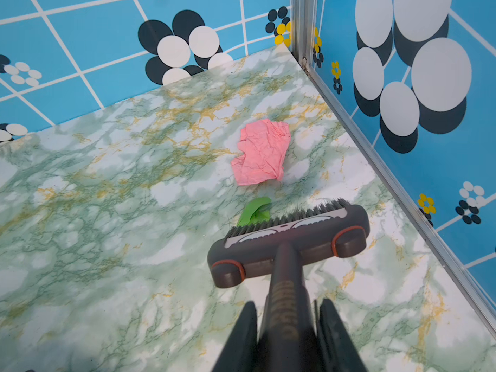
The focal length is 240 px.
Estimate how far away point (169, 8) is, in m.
0.380
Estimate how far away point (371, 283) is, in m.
0.302
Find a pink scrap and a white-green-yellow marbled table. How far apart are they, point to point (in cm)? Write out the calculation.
Pink scrap: at (262, 152), depth ≈ 36.3 cm
White-green-yellow marbled table: at (74, 211), depth ≈ 35.6 cm
Gap across the image ≈ 29.7 cm
Depth gap = 36.3 - 35.6 = 0.7 cm
Distance = √(gap across the image² + depth gap²) = √(29.7² + 0.7²) = 29.7 cm
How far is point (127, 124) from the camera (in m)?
0.427
